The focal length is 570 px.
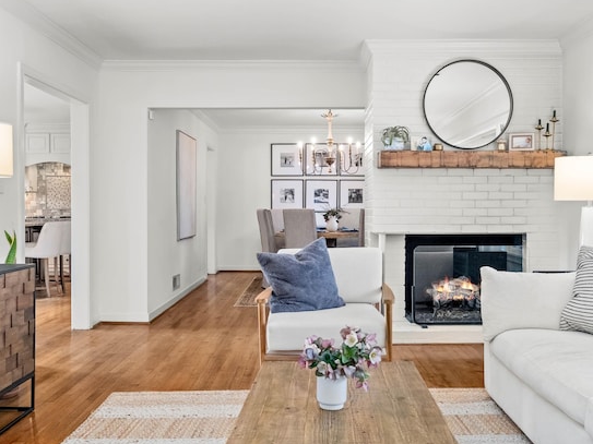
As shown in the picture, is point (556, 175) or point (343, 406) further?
point (556, 175)

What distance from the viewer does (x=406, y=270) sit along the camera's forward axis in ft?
15.5

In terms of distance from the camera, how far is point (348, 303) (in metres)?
3.73

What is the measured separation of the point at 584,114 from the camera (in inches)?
166

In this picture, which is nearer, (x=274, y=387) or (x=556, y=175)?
(x=274, y=387)

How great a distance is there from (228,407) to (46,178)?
738 centimetres

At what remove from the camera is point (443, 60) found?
4659 millimetres

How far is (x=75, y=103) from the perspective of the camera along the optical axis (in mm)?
5038

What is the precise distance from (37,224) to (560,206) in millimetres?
6906

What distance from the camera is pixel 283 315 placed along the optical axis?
330 cm

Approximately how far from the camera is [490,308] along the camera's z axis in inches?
119

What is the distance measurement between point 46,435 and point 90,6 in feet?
8.95

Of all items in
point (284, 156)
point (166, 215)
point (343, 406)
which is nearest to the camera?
point (343, 406)

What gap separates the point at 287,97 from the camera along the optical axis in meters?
5.27

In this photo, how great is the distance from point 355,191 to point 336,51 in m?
4.54

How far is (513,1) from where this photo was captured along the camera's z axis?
3.70m

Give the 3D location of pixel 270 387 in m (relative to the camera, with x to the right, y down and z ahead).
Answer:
(-0.10, 0.65, 2.23)

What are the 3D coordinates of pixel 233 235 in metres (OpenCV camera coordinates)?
(-1.05, 0.22, 9.40)

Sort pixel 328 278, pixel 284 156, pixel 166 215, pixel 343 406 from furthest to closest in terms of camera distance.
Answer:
pixel 284 156 > pixel 166 215 > pixel 328 278 > pixel 343 406

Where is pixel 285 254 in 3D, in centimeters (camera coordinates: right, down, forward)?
(-7, 21, 360)

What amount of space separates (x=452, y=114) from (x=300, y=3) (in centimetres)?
164

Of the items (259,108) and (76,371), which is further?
(259,108)

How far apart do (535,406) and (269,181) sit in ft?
23.5
